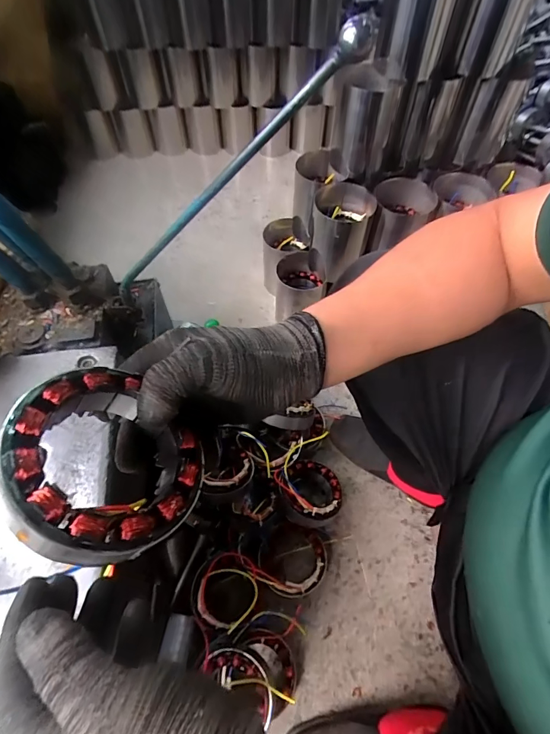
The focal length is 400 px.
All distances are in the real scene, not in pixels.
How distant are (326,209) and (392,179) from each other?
14.7cm

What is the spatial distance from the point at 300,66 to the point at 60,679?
1.547 metres

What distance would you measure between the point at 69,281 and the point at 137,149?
1.014 metres

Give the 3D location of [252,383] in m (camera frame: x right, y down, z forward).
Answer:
(-0.015, 0.012, 0.274)

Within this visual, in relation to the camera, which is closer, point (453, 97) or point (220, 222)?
point (453, 97)

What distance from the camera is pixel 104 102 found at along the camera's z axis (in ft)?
4.029

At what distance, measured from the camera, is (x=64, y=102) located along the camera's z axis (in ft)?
3.929

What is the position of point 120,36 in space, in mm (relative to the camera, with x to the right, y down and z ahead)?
(-418, -890, 1079)

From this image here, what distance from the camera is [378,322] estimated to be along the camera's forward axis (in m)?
0.328

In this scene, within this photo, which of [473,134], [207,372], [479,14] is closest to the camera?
[207,372]

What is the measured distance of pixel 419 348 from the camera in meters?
0.371

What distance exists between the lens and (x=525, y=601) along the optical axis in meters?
0.269

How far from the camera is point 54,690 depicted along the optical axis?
174 millimetres

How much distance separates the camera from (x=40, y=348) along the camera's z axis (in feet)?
1.787

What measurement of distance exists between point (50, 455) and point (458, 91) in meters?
0.948

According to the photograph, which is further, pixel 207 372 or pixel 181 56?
pixel 181 56

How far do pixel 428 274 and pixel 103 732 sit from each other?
0.351 m

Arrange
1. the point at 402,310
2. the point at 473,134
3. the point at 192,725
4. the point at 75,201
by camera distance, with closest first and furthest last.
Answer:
1. the point at 192,725
2. the point at 402,310
3. the point at 473,134
4. the point at 75,201

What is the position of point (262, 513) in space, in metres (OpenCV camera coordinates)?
(-0.021, 0.250, 0.681)

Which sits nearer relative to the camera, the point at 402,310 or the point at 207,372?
the point at 207,372

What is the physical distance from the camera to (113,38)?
3.554ft

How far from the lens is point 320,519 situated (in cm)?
67.1

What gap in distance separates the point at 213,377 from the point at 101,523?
0.104 meters
